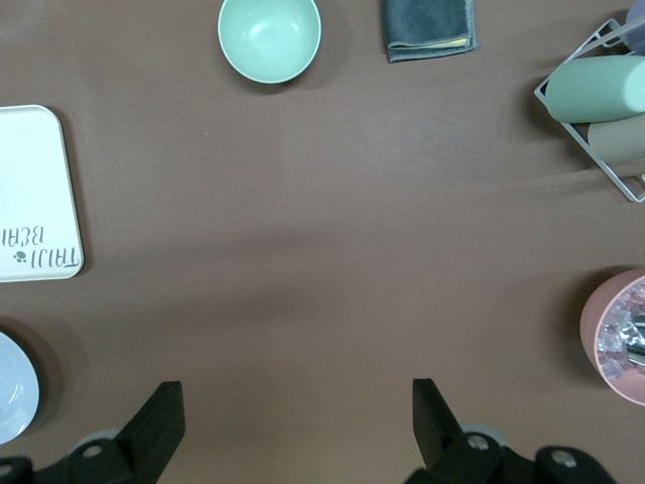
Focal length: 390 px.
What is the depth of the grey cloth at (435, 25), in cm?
53.5
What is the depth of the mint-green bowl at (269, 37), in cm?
52.9
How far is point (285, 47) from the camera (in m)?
0.543
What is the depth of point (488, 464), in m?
0.095
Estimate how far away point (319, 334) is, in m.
0.624
